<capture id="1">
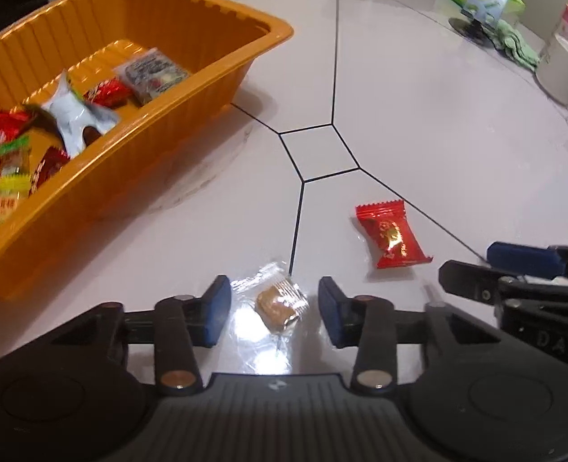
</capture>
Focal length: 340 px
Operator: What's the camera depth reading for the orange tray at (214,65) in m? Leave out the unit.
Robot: 0.164
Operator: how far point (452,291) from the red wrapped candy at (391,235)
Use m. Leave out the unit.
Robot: 0.050
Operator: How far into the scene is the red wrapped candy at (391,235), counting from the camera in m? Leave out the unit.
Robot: 0.191
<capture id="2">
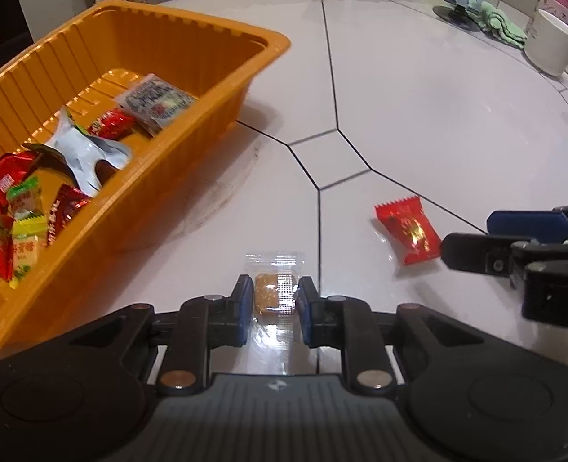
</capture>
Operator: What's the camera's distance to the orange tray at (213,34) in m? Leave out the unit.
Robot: 0.214
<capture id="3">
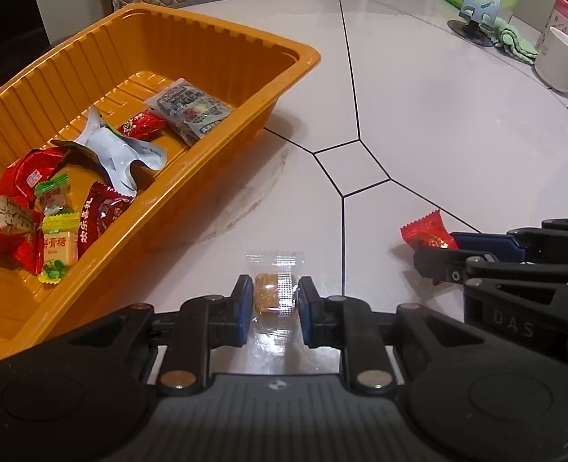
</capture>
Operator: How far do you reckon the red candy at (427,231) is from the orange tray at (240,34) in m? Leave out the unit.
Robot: 0.198
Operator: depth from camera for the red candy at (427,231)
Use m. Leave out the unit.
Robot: 0.191
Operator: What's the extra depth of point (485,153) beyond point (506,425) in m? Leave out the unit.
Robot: 0.233
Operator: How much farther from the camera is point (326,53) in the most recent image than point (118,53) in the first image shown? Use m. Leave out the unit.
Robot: 0.079
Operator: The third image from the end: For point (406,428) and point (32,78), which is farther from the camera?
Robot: point (32,78)
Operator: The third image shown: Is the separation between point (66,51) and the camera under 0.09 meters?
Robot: no
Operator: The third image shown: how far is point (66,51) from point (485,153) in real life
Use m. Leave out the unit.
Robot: 0.401
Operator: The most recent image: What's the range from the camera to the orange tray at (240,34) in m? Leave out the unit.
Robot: 0.226
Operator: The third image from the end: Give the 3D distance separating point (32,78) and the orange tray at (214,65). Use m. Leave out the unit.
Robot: 0.197
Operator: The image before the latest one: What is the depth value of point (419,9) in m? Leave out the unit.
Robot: 0.416
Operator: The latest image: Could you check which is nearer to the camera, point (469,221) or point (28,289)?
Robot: point (28,289)
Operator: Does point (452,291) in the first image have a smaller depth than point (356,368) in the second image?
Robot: no
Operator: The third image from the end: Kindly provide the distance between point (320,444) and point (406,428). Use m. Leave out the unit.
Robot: 0.015
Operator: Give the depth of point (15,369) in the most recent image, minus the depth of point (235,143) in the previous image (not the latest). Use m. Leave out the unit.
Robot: -0.186
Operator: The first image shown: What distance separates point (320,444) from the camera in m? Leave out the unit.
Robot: 0.047
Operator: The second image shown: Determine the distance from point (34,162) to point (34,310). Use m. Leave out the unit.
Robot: 0.148
